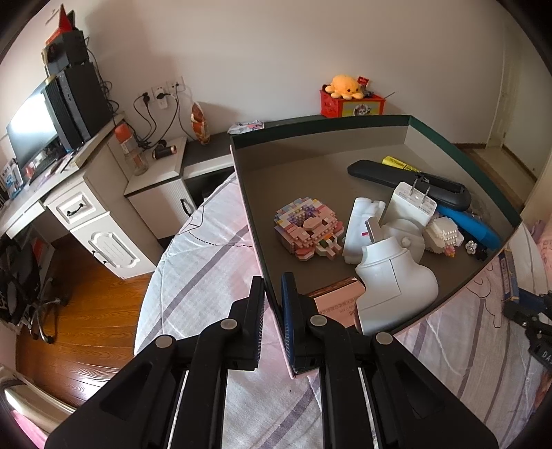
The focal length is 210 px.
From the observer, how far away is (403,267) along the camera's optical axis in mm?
102

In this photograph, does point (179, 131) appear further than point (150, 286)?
Yes

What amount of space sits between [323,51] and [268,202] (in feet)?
3.77

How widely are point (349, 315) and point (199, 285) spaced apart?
12.4 centimetres

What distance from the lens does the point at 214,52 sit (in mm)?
742

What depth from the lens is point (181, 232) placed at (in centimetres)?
21.7

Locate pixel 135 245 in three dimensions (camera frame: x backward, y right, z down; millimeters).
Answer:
(-831, -618, 81)

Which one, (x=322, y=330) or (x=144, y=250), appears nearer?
(x=322, y=330)

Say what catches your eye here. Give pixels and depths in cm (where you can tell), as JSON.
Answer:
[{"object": "yellow marker", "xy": [400, 162], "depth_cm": 23.4}, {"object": "monitor", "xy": [33, 138]}, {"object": "black remote", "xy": [407, 180]}]

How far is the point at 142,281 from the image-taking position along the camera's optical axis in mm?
987

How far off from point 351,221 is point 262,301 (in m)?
0.09

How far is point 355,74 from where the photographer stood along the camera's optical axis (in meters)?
0.96

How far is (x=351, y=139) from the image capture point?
25.4 centimetres

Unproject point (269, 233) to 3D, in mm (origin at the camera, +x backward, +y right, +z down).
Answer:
(-193, -1, 5)

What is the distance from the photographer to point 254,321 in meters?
0.08

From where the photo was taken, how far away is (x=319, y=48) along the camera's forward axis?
2.693 feet

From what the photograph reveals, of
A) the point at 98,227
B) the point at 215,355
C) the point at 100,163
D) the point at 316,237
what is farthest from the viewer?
the point at 98,227

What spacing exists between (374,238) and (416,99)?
174.5 cm
